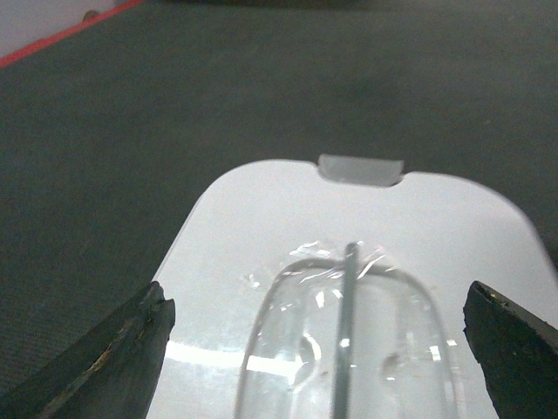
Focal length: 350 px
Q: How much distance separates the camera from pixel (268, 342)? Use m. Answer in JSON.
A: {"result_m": 0.202}
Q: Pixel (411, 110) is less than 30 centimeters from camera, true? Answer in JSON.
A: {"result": false}
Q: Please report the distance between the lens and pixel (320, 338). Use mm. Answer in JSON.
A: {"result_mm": 189}
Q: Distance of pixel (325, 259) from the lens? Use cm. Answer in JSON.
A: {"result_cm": 20.1}
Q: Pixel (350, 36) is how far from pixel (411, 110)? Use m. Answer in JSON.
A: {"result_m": 0.298}
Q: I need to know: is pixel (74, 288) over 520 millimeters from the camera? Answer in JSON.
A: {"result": false}
